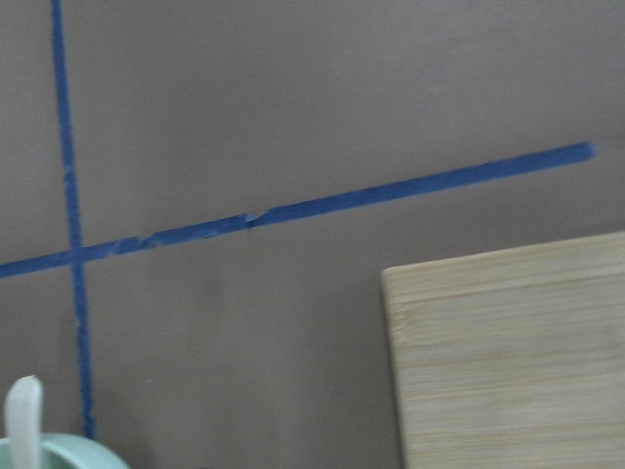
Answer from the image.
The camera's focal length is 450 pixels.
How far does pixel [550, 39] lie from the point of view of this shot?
Around 0.255 metres.
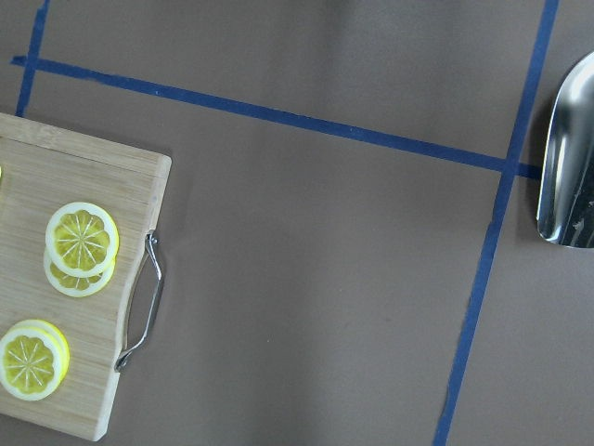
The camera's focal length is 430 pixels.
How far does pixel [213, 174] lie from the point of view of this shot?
Around 0.352 metres.
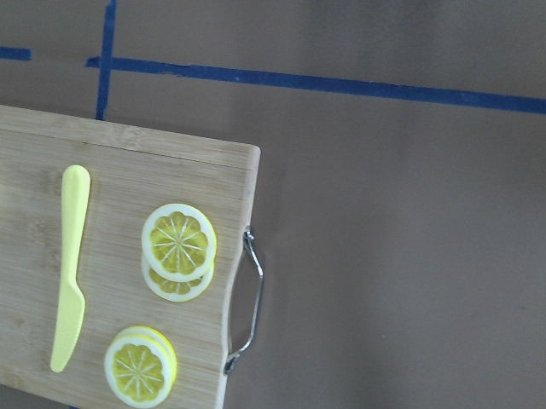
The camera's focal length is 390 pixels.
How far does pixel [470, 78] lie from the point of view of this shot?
Around 0.272 metres.
